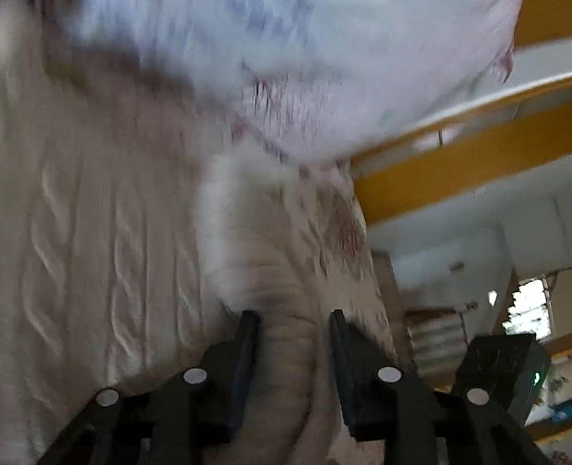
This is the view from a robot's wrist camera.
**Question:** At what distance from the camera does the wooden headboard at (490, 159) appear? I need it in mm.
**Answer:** 1310

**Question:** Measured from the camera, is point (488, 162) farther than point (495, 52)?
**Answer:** Yes.

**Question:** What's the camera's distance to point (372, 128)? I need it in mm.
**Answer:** 311

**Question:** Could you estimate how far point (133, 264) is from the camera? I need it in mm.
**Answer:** 115

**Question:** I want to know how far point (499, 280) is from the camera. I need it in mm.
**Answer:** 3672

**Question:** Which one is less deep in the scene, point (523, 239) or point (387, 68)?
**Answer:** point (387, 68)

